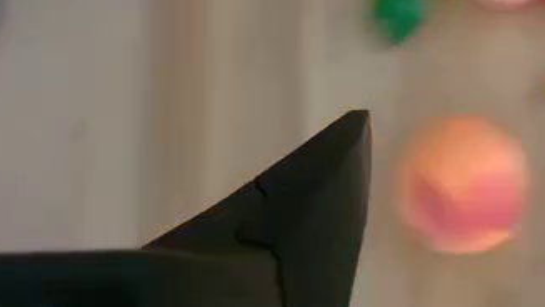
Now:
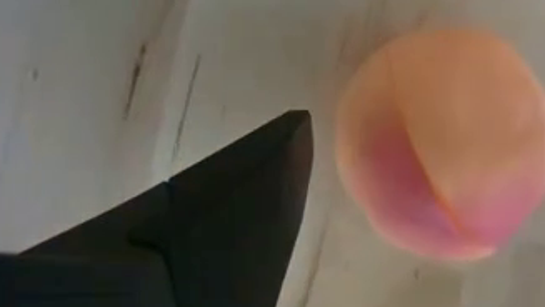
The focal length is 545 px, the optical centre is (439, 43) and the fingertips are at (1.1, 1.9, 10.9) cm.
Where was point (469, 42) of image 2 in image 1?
[455, 122]
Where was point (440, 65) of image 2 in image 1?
[442, 137]
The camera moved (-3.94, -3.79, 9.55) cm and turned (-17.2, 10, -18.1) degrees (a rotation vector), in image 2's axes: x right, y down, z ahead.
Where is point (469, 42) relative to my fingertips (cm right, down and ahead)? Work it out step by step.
Match in image 1: (455, 122)
Lens distortion: small
Corrected for the turn = (455, 122) rotated by (17.2, -10, 18.1) degrees = (360, -55)
Shift in x = 360 - 469 = -109 px
Pixels from centre = 360 - 439 = -79 px
Depth = (focal length * move right - pixels from centre * move ahead) / shift = (545 * (-3.94) - (-79) * 9.55) / (-109) = (-2147.3 - (-754.45)) / (-109) = -1392.85 / (-109) = 12.8 cm
Right of the camera = (x - centre x) * depth / focal length = (469 - 439) * 12.8 / 545 = 0.7 cm
Down from the camera = (y - centre y) * depth / focal length = (42 - 43) * 12.8 / 545 = 0.0 cm
From the fingertips = (right, down, depth) - fingertips = (0.7, 0.0, 12.8) - (1.1, 1.9, 10.9) = (-0.4, -1.9, 1.9) cm
Between the fingers? no
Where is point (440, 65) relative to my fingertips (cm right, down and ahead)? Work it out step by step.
Match in image 1: (442, 137)
Lens distortion: small
Corrected for the turn = (442, 137) rotated by (17.2, -10, 18.1) degrees = (343, -44)
Shift in y = -44 - 65 = -109 px
Pixels from centre = -44 - 43 = -87 px
Depth = (focal length * move down - pixels from centre * move ahead) / shift = (545 * (-3.79) - (-87) * 9.55) / (-109) = (-2065.55 - (-830.85)) / (-109) = -1234.7 / (-109) = 11.3 cm
Right of the camera = (x - centre x) * depth / focal length = (440 - 439) * 11.3 / 545 = 0.0 cm
Down from the camera = (y - centre y) * depth / focal length = (65 - 43) * 11.3 / 545 = 0.5 cm
From the fingertips = (right, down, depth) - fingertips = (0.0, 0.5, 11.3) - (1.1, 1.9, 10.9) = (-1.1, -1.4, 0.4) cm
Between the fingers? maybe
